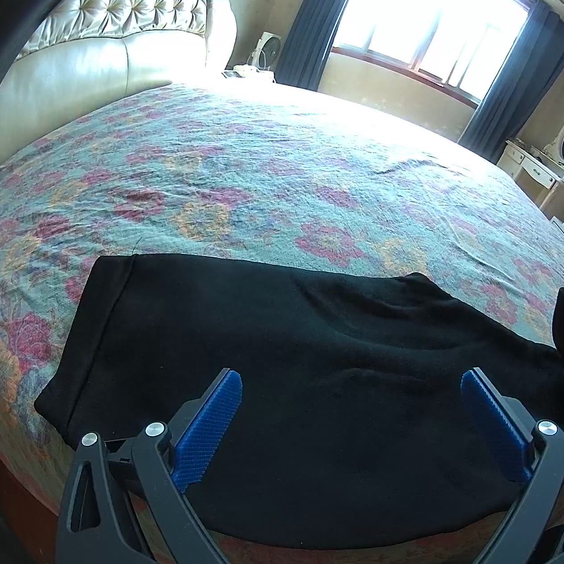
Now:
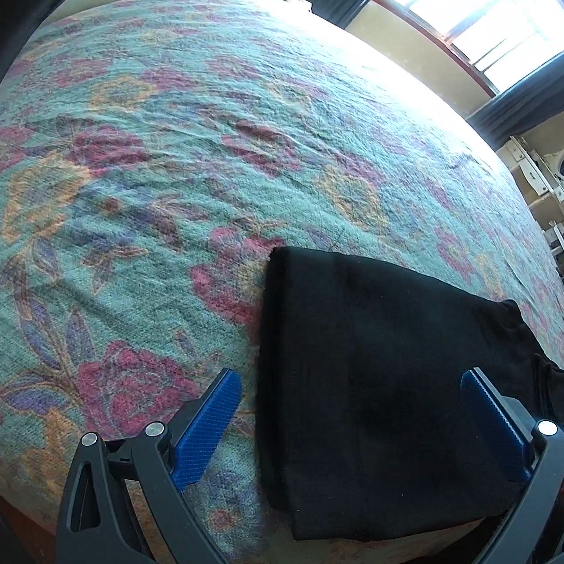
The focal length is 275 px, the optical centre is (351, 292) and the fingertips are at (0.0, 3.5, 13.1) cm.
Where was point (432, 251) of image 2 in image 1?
[283, 244]
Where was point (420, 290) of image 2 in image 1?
[201, 269]
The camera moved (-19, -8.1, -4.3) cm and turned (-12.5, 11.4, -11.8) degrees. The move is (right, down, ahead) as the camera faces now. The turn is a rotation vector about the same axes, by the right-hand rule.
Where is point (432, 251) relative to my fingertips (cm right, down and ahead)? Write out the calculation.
Same point in image 1: (283, 244)
Lens distortion: small
Without the rotation = (283, 244) rotated by (12.5, -11.4, 11.8) degrees = (234, 151)
Parallax in x = 234 − 432 = -198 px
Pixels from centre = 234 − 351 = -117 px
Depth = (focal length × move right − pixels from centre × move ahead) ÷ parallax = (275 × (-19) − (-117) × (-4.3)) ÷ (-198) = (-5225 − 503.1) ÷ (-198) = -5728.1 ÷ (-198) = 28.9 cm
Right of the camera ≈ 8.9 cm
Down from the camera ≈ -4.4 cm
From the fingertips = (right, down, depth) − fingertips = (8.9, -4.4, 28.9) − (0.0, 3.5, 13.1) = (8.9, -7.9, 15.8) cm
Between the fingers? no
